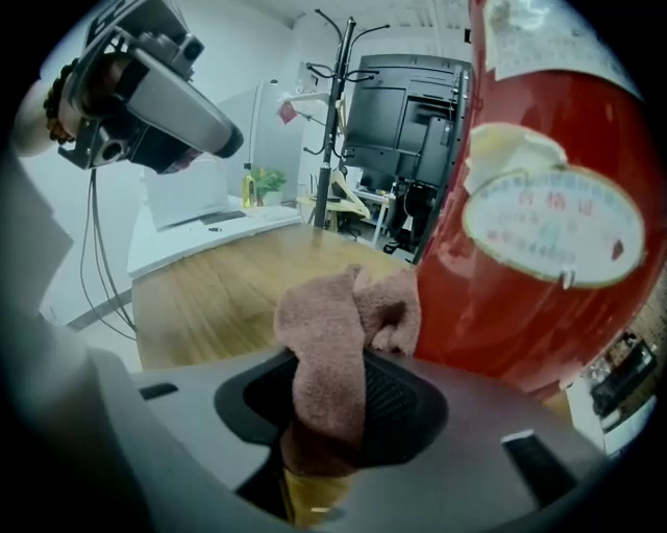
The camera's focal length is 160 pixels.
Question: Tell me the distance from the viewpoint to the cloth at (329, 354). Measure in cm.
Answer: 8.4 centimetres

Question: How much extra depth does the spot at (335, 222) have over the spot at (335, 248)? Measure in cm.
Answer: 89.4 centimetres

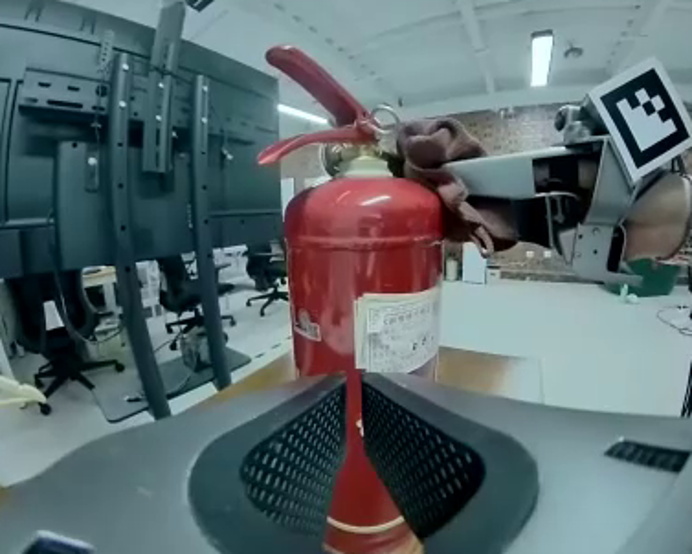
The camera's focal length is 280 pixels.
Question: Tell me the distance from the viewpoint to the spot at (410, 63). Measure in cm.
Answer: 272.8 centimetres

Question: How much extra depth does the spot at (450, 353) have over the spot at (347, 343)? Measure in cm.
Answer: 50.6 centimetres

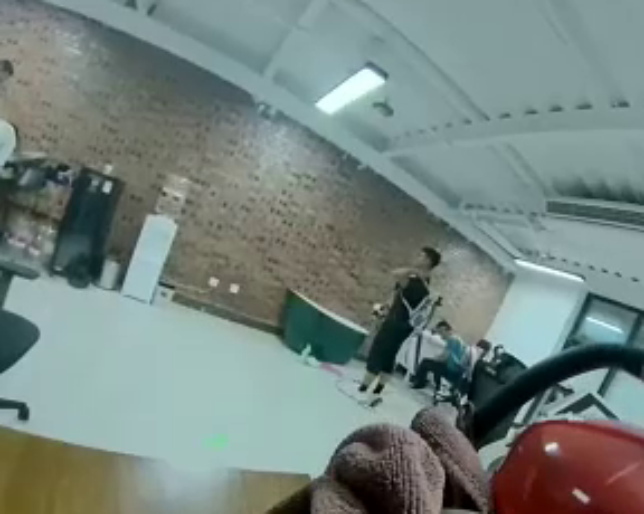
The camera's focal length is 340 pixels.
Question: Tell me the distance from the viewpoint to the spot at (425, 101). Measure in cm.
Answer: 311.5 centimetres

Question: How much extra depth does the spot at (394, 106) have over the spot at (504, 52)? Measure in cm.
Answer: 146.9 centimetres

